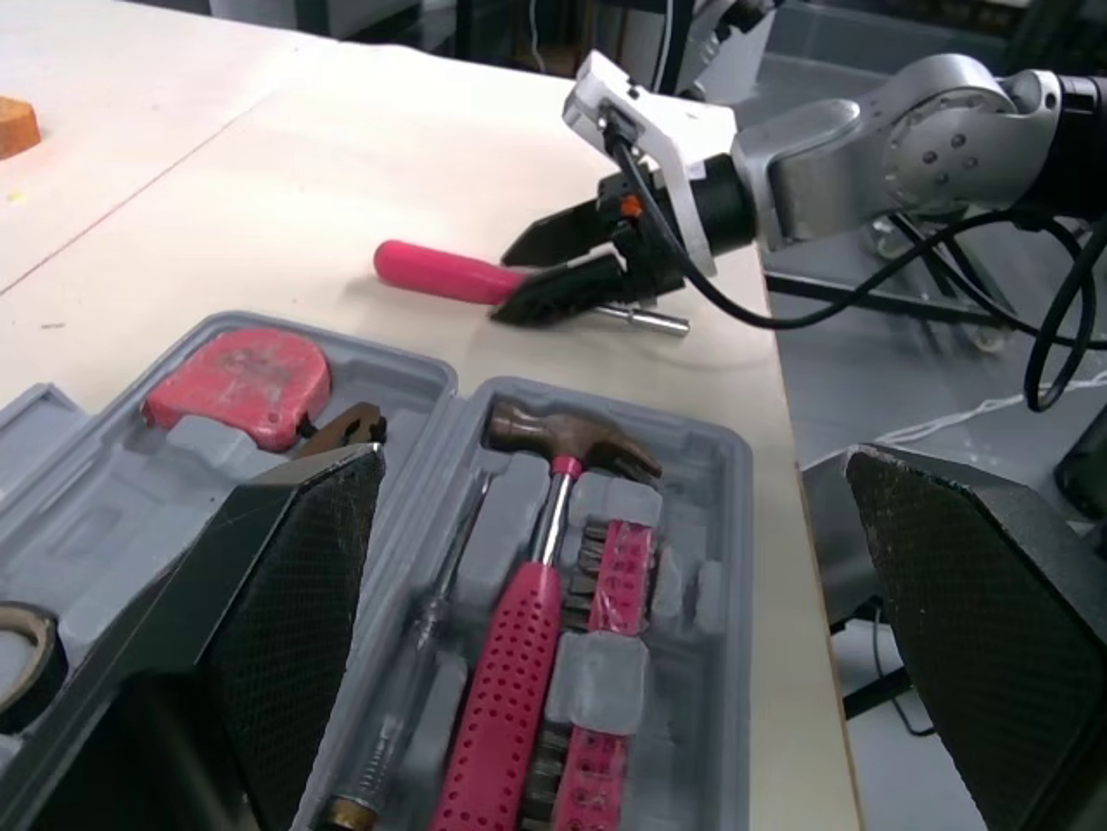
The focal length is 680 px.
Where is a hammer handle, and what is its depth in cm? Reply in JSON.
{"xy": [481, 788], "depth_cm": 17.6}
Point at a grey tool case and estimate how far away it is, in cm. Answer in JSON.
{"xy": [109, 494], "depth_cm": 23.9}
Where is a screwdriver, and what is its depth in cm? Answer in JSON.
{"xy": [355, 805], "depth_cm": 17.6}
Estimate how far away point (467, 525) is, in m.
0.248
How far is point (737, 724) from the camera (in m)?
0.201
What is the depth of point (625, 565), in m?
0.237
